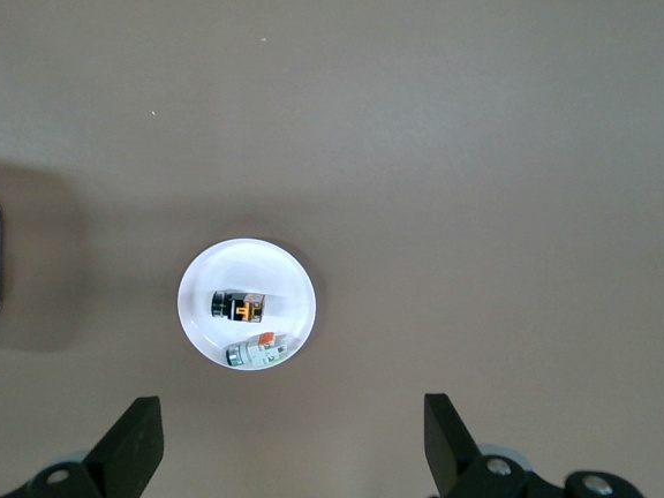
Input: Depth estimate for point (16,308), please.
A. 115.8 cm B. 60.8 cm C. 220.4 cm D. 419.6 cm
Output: B
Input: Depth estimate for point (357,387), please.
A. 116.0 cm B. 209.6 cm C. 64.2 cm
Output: C
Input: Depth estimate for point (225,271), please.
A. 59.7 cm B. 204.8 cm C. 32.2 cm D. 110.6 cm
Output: A
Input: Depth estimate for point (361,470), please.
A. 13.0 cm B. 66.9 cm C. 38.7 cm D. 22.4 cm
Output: B
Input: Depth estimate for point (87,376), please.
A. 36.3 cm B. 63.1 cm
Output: B
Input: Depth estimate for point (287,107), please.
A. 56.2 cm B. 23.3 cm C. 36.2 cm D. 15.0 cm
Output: A
